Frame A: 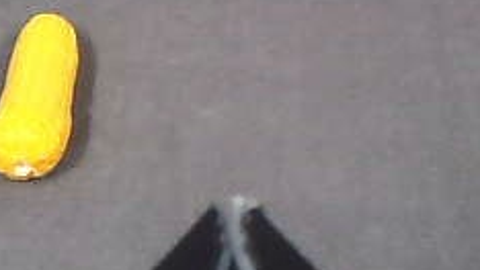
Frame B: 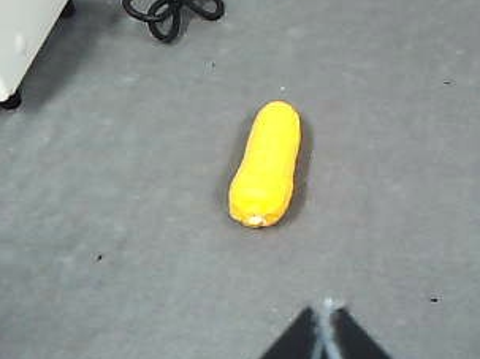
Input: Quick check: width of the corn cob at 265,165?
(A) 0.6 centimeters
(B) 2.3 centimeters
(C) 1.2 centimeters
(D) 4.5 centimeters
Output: D
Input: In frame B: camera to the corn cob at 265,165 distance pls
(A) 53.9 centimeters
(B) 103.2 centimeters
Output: A
